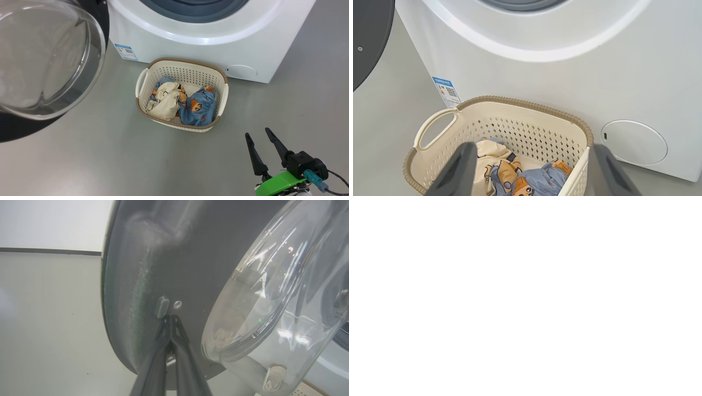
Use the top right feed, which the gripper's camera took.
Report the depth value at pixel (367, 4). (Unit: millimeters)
452 mm
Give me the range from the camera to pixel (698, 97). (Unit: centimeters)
35.7 cm
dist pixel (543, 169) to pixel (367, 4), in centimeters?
38.9 cm
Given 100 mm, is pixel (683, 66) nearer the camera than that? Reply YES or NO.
NO
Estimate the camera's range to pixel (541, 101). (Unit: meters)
0.524 m
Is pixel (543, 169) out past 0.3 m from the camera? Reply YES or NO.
YES
